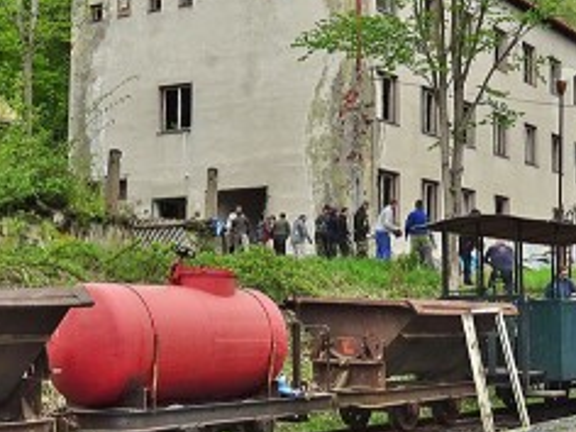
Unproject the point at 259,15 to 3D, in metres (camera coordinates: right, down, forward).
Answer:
(-0.83, -5.98, 37.13)

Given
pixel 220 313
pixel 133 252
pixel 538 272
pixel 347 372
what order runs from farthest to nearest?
pixel 538 272, pixel 133 252, pixel 347 372, pixel 220 313

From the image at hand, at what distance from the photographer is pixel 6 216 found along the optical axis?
20.5 metres

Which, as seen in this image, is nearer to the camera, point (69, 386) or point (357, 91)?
point (69, 386)

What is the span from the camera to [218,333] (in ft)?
47.3

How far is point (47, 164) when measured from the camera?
2230 centimetres

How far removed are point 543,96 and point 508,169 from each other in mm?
4665

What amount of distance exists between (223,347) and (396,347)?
3.96 metres

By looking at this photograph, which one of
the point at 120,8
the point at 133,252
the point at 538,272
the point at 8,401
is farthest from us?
the point at 120,8

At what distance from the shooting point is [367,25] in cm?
2868

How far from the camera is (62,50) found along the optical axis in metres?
46.1

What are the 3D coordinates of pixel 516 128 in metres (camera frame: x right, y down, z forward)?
(8.18, -3.15, 44.18)

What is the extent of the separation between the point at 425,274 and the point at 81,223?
937 cm

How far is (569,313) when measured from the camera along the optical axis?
2031 centimetres

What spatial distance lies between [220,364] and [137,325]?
1.45 meters

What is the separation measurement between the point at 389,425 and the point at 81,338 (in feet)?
21.5

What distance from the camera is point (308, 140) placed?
1404 inches

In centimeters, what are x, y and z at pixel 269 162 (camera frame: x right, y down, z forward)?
(-52, -157, 3639)

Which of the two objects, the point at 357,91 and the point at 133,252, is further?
the point at 357,91

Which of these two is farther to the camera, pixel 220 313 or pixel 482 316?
pixel 482 316

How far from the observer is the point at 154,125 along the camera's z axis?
128 feet

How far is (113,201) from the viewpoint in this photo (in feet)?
81.1

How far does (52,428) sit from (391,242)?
900 inches
